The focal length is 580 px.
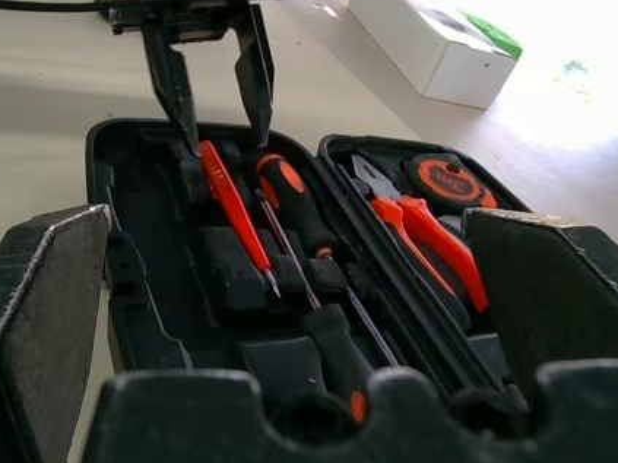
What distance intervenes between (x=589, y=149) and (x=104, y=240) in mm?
727

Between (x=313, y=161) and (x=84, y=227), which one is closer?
(x=84, y=227)

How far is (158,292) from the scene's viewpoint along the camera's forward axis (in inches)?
10.12

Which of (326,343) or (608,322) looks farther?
(326,343)

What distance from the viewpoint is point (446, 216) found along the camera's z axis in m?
0.37

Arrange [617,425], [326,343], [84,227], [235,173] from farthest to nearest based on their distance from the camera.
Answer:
[235,173]
[326,343]
[84,227]
[617,425]

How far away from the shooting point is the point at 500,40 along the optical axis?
2.569ft

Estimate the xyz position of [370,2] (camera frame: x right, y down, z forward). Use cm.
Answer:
(7.4, -28.2, 70.5)

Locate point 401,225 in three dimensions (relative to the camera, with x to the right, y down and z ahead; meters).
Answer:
(0.051, -0.004, 0.330)

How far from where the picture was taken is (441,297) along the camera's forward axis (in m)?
0.29

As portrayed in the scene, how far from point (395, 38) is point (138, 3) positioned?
0.45 metres

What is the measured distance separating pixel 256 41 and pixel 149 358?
180 millimetres

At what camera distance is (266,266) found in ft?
0.90

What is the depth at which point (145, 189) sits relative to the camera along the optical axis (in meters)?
0.31

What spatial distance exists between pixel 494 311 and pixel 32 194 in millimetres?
267

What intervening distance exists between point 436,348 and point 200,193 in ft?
0.45

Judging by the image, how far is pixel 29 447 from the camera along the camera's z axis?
0.06 meters

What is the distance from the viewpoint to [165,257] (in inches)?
10.87

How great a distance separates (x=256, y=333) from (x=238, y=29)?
16.6 centimetres

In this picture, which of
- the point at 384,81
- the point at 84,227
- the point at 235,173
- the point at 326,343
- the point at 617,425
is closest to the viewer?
the point at 617,425

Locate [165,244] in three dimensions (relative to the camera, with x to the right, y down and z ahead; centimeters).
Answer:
(-7.1, 0.6, 28.2)

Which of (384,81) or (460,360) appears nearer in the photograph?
(460,360)

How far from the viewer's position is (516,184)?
0.54 metres
